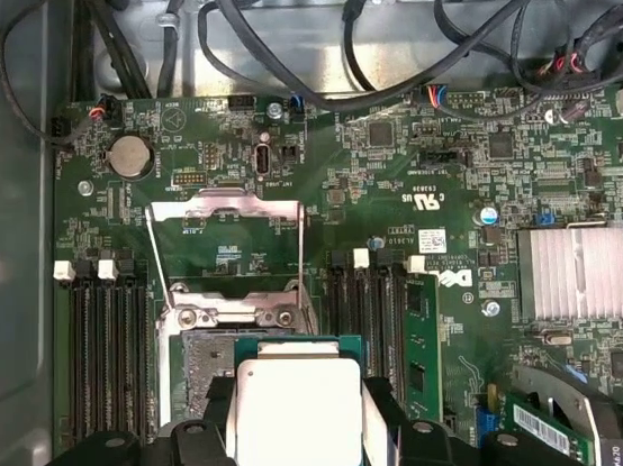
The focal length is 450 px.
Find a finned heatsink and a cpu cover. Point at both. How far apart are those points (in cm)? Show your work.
Finned heatsink: pixel (574, 271), depth ≈ 19.9 cm
Cpu cover: pixel (225, 207), depth ≈ 21.7 cm
Gap across the image ≈ 16.1 cm
Depth gap = 21.7 - 19.9 = 1.8 cm
Distance = √(gap across the image² + depth gap²) = √(16.1² + 1.8²) = 16.2 cm
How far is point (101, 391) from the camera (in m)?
0.211
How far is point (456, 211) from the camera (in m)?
0.215
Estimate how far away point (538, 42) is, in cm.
22.8
